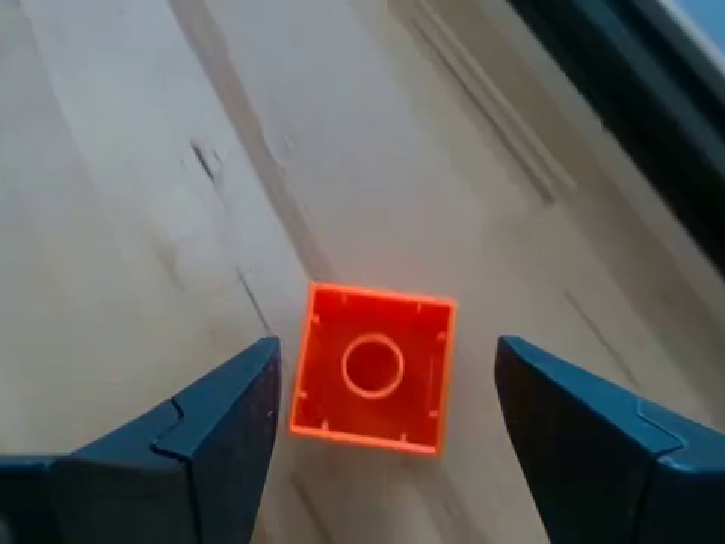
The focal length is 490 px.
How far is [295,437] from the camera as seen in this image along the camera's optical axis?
0.122m

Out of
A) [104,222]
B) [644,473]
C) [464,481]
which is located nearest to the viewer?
[644,473]

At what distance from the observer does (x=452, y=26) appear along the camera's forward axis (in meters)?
0.158

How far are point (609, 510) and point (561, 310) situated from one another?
0.069 metres

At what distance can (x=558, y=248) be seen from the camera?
136mm

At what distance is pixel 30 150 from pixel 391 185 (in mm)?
110

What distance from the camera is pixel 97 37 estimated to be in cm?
15.8

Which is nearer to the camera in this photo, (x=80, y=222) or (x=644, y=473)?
(x=644, y=473)

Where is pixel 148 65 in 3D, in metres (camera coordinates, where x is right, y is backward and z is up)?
(-0.069, -0.155, 0.066)

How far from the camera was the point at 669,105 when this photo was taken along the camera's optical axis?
12.9 cm

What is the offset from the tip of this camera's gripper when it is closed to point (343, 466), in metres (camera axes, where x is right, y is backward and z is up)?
(-0.012, -0.010, -0.028)

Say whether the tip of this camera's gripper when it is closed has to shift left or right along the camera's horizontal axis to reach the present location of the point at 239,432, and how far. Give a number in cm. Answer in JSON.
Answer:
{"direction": "left", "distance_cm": 2.7}

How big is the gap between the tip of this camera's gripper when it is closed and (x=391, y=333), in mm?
6

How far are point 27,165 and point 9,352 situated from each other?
57 millimetres

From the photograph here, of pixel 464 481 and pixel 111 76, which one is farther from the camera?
pixel 111 76

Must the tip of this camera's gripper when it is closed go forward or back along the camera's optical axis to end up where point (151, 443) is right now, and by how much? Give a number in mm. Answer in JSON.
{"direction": "back", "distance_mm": 49}

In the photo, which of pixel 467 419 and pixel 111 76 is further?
pixel 111 76

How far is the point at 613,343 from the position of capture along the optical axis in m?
0.128

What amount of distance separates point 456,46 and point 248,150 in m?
0.074

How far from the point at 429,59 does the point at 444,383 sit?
4.10 inches

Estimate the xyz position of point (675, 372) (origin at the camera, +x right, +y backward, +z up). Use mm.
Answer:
(80, -126, -26)

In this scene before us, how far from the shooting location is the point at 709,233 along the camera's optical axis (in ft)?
0.435

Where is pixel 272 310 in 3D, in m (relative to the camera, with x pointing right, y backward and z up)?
(-0.024, -0.132, -0.010)

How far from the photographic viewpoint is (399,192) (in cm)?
14.1

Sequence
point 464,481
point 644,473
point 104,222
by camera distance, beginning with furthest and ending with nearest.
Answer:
point 104,222 → point 464,481 → point 644,473

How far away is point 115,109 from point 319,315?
0.100 m

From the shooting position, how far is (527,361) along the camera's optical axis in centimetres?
9.2
